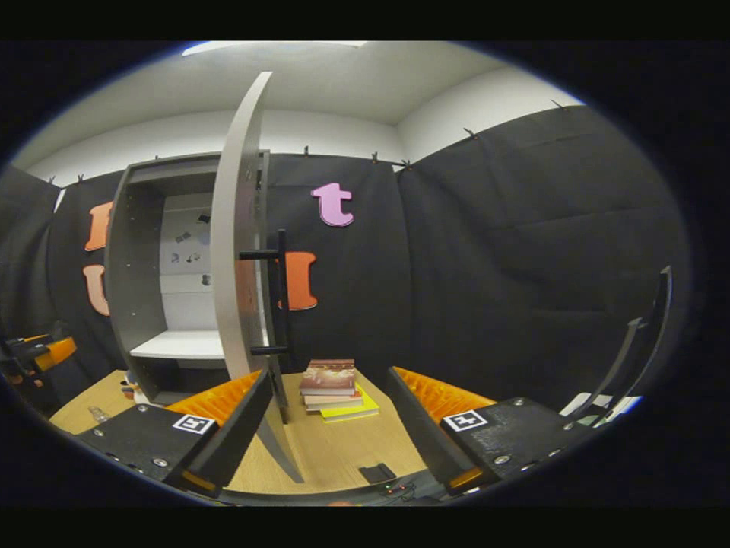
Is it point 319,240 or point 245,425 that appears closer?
point 245,425

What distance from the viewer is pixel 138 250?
0.408m

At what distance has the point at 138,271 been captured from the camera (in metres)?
0.410

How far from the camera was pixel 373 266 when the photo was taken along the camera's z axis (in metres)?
1.178

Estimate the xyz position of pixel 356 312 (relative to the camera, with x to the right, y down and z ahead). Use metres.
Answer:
(-0.038, 0.205, 1.126)

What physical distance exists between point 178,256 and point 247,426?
670 millimetres

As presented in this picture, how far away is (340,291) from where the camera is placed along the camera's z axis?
3.634 feet

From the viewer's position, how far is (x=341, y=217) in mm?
1168

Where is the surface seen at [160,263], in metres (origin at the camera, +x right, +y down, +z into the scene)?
(-0.583, -0.039, 0.514)

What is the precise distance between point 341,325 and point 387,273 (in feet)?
1.190

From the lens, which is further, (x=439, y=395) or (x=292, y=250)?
(x=292, y=250)

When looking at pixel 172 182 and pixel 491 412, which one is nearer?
pixel 491 412

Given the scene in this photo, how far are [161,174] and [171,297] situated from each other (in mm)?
391

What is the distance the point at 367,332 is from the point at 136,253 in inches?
39.86

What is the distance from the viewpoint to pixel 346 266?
1.131 m

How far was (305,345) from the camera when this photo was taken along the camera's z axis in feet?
3.382

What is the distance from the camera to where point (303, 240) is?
1071 millimetres
